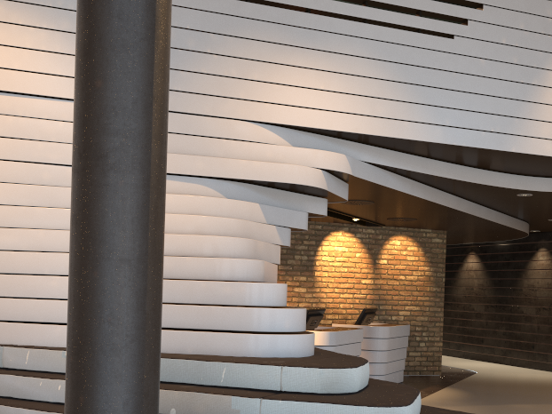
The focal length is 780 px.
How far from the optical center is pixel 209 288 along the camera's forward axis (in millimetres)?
5691

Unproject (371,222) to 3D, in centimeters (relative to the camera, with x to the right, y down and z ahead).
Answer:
(151, 25, 1247)

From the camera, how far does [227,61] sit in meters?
7.06

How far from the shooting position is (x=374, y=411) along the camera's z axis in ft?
14.6

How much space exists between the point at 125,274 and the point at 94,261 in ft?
0.42

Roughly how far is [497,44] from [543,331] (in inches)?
337

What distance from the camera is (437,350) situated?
1357 cm

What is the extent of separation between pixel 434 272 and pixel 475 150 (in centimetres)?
575

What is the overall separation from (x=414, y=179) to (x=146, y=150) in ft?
21.1

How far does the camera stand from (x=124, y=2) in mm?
3067

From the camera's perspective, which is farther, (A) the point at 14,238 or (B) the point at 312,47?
(B) the point at 312,47

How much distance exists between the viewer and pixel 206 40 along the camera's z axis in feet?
22.9

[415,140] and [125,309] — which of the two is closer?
[125,309]

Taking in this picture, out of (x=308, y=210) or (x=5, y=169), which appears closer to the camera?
(x=5, y=169)

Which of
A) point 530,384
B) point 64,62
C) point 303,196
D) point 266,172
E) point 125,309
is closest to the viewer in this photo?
point 125,309

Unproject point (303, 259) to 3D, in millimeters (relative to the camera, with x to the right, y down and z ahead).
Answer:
(439, 860, 12697)

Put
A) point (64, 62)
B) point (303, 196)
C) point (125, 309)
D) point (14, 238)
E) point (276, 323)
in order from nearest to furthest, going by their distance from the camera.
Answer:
point (125, 309), point (276, 323), point (14, 238), point (64, 62), point (303, 196)

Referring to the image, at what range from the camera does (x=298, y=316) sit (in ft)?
18.7

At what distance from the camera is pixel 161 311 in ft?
10.2

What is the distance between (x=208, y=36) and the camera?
23.0 ft

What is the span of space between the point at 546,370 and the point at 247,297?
11.1 metres

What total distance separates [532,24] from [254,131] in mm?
3354

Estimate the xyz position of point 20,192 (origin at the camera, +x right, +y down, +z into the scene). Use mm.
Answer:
(-2019, -114, 6206)
